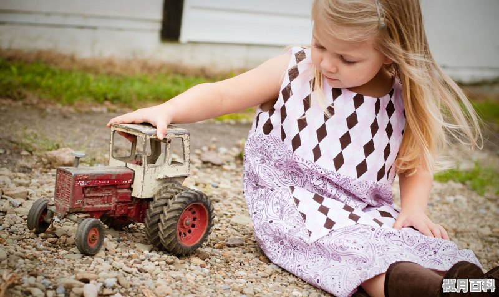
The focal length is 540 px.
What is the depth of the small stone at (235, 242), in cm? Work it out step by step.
Opposite edges: (224, 242), (244, 241)
True size ≈ 9.3 cm
Size in the image = sqrt((244 - 224)^2 + (242 - 241)^2) = 20 px
Distance = focal length * true size / size in the image = 540 * 9.3 / 20 = 251.1 cm
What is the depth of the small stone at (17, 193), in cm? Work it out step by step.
Opposite edges: (3, 191), (28, 194)
True size ≈ 12.1 cm
Size in the image = sqrt((28 - 3)^2 + (194 - 191)^2) = 25 px
Distance = focal length * true size / size in the image = 540 * 12.1 / 25 = 261.4 cm
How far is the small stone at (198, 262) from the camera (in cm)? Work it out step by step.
Opposite edges: (190, 259), (205, 264)
True size ≈ 6.6 cm
Size in the image = sqrt((205 - 190)^2 + (264 - 259)^2) = 16 px
Distance = focal length * true size / size in the image = 540 * 6.6 / 16 = 222.8 cm
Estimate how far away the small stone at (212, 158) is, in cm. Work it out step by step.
Opposite edges: (200, 155), (223, 161)
True size ≈ 17.6 cm
Size in the image = sqrt((223 - 200)^2 + (161 - 155)^2) = 24 px
Distance = focal length * true size / size in the image = 540 * 17.6 / 24 = 396.0 cm
